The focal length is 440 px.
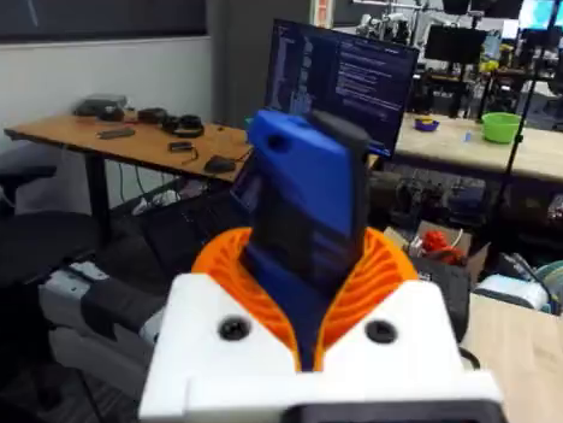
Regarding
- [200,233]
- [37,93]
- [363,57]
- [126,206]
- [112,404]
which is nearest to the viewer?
[200,233]

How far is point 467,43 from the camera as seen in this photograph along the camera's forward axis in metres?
4.35

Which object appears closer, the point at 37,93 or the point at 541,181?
the point at 541,181

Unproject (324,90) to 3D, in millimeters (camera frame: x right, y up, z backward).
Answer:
(157, 441, -1602)

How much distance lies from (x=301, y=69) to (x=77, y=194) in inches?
67.01

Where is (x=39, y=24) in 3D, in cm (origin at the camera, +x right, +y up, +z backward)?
(-121.2, 93.6, -221.9)

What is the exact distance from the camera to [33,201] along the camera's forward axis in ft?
7.92

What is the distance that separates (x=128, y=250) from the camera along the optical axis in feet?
8.56

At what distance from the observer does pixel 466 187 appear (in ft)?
10.79

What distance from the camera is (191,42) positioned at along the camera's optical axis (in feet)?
10.54

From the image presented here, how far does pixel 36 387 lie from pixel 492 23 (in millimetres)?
5950

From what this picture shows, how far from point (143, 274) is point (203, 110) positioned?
5.229 ft

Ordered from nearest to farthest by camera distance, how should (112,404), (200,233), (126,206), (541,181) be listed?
(200,233) → (112,404) → (541,181) → (126,206)

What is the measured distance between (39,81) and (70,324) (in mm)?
2161

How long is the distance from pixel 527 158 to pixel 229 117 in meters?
2.17

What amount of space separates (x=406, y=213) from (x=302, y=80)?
150.8 cm

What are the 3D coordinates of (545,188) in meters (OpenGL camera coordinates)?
(1.182, 0.102, -1.936)

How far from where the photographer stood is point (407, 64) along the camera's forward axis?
1.36m

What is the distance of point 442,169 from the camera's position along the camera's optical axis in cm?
209.1

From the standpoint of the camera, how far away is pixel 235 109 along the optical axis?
134.26 inches

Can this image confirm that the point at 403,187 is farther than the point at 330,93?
Yes

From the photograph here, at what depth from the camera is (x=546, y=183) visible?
6.310 ft
